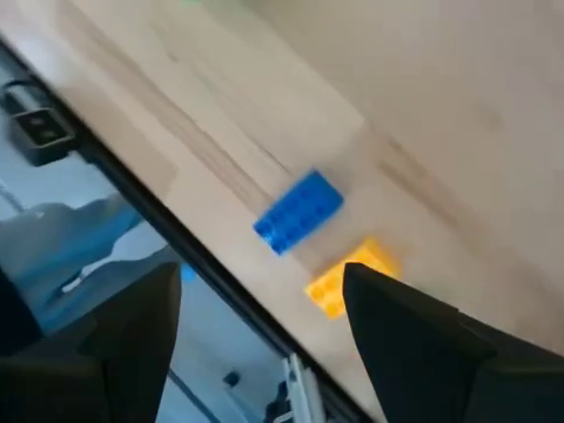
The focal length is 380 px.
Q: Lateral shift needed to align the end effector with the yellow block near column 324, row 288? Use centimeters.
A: right by 5.5 cm
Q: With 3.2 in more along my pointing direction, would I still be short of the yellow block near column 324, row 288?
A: yes
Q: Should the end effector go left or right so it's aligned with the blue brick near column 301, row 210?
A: right
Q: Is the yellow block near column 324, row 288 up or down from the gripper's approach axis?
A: down
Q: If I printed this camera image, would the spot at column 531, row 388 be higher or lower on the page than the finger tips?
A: lower
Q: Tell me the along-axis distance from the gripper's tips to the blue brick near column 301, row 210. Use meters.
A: 0.150 m
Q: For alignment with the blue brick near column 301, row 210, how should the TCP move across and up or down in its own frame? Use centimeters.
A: right by 3.8 cm and down by 3.9 cm
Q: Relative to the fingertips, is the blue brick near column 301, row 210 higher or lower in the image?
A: higher
